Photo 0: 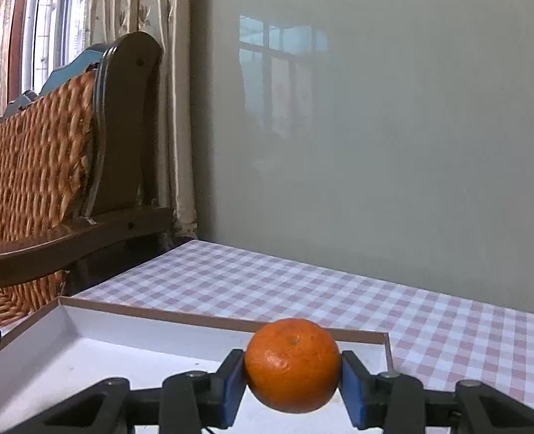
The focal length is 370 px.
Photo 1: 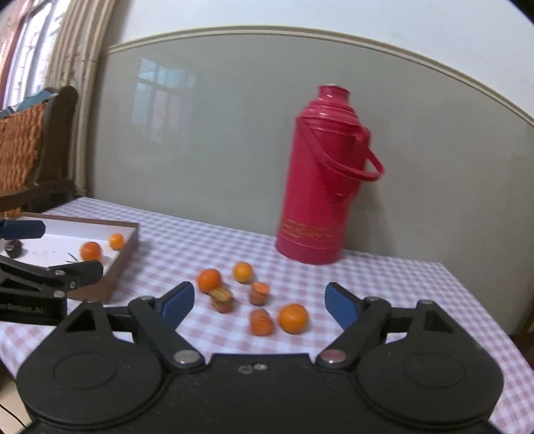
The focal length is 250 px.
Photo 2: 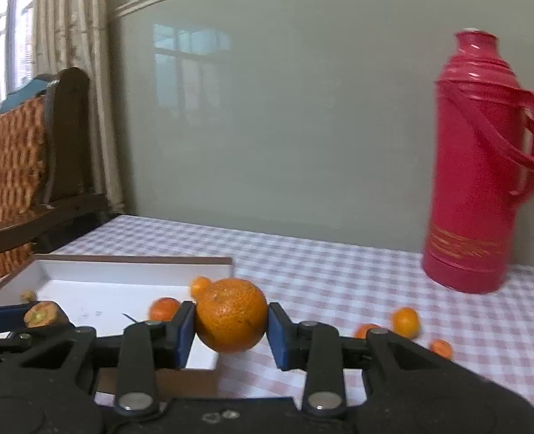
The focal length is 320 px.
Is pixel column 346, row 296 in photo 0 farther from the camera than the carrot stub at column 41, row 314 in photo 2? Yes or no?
Yes
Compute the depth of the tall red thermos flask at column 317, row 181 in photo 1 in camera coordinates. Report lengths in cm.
46.2
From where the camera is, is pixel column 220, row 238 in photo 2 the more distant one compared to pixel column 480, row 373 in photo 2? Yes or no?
Yes
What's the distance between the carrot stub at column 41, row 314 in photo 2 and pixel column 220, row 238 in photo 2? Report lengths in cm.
44.3
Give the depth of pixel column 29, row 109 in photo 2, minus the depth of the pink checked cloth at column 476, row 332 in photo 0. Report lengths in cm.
30.0
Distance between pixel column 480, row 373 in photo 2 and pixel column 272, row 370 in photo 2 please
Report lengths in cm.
22.3
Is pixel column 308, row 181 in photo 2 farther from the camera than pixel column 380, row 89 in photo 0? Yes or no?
Yes
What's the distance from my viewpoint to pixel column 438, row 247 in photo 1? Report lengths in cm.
57.9
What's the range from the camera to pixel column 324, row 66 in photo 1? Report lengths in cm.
52.6
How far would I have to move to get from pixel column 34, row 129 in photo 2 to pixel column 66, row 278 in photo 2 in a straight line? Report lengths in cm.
46.0
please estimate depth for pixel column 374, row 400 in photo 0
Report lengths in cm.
8.9
